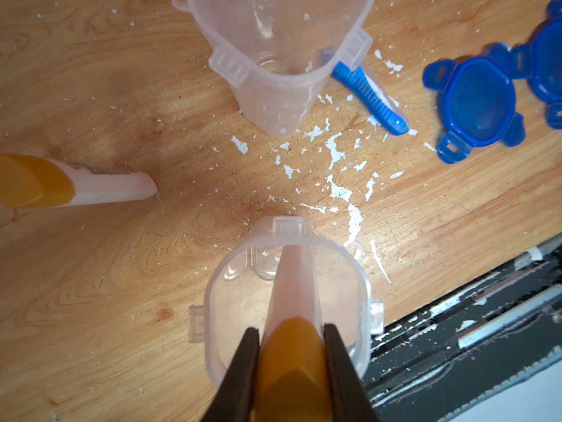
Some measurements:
For the fingers to point straight at the bottle at (18, 180), how much horizontal and vertical travel is needed?
(A) right by 12.8 centimetres, up by 4.7 centimetres (B) left by 12.8 centimetres, up by 4.7 centimetres (C) right by 12.8 centimetres, down by 4.7 centimetres (D) left by 12.8 centimetres, down by 4.7 centimetres
=> (B) left by 12.8 centimetres, up by 4.7 centimetres
Going 2 centimetres along the direction the fingers point: short of the bottle at (18, 180) still?
(A) Yes (B) No
=> (A) Yes
